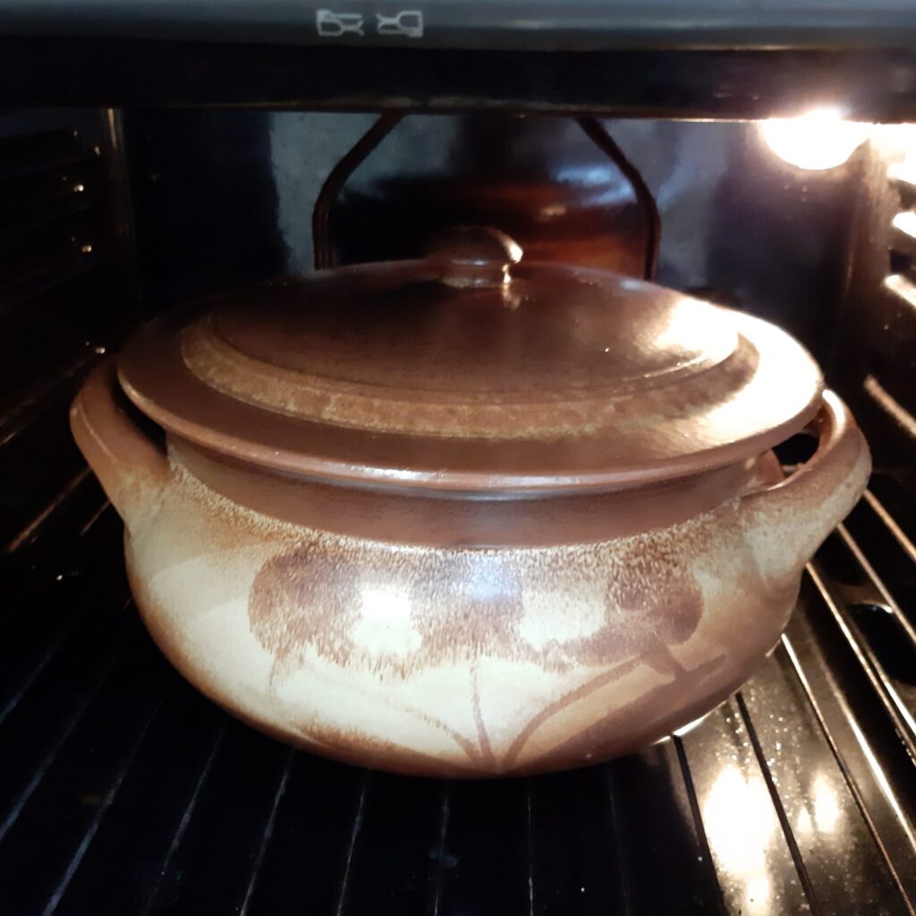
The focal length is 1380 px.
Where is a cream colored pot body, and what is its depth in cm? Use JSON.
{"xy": [462, 614], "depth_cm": 51.9}
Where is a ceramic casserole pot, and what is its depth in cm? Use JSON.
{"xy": [467, 504], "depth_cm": 51.5}
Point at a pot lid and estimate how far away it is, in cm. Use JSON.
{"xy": [470, 376], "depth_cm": 53.5}
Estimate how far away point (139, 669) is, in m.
0.662
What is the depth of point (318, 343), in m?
0.562
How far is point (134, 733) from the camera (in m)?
0.622
